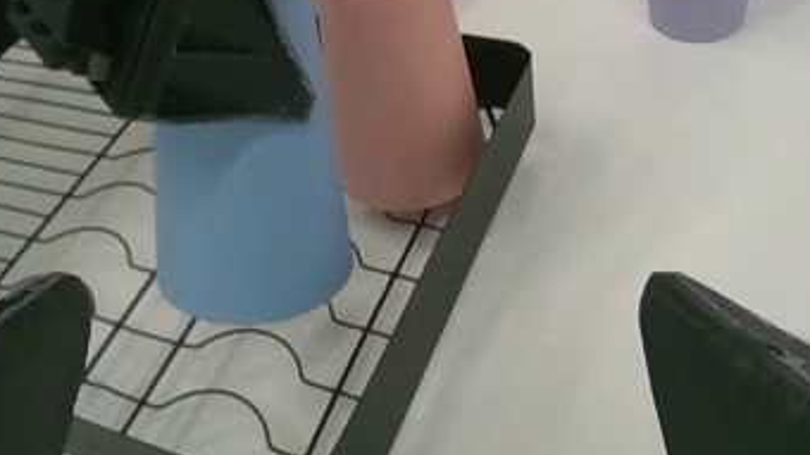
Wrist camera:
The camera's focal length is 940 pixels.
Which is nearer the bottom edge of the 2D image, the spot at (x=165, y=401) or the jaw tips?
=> the spot at (x=165, y=401)
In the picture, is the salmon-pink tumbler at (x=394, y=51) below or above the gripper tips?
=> above
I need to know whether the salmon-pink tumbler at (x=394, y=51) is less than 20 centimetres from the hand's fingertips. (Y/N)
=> N
